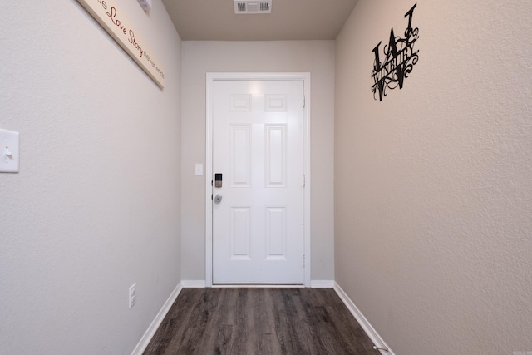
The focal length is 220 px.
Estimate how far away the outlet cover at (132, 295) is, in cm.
129.0
